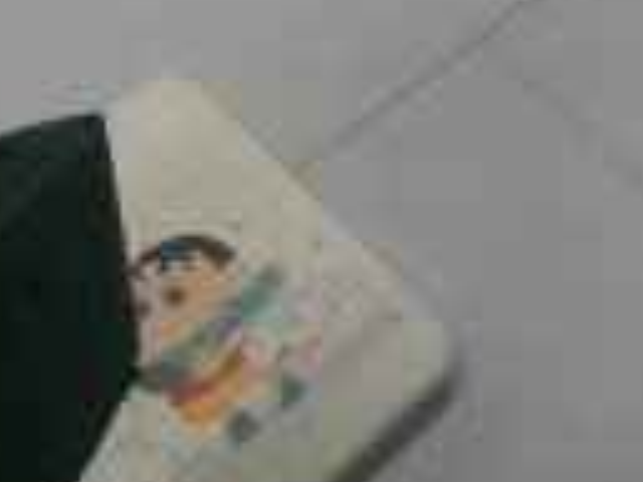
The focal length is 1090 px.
sensor-to-point at (x=469, y=198) distance (centimeters) = 13.3
distance from camera to the point at (x=173, y=62) (centimeters) = 15.5
more distant: the point at (x=218, y=474) or the point at (x=404, y=138) = point at (x=404, y=138)
distance the point at (x=404, y=138) to the point at (x=153, y=273) (centimeters) = 3.5
the point at (x=585, y=117) camera range (centimeters) = 13.3
